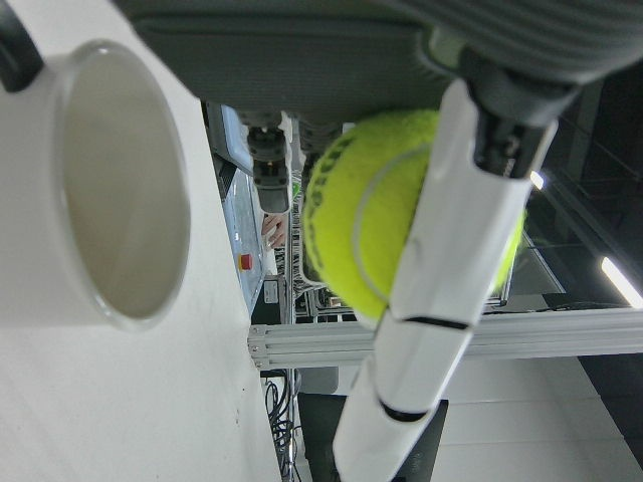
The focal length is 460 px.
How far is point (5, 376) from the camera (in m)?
0.208
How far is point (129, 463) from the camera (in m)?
0.312
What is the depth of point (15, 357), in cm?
21.5
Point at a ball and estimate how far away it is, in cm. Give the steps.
Pixel: (363, 193)
Endpoints: (334, 292), (386, 113)
Size in the image = sqrt((386 - 334)^2 + (292 - 113)^2) = 186 px
True size ≈ 4.4 cm
Distance = focal length * true size / size in the image = 460 * 4.4 / 186 = 10.9 cm
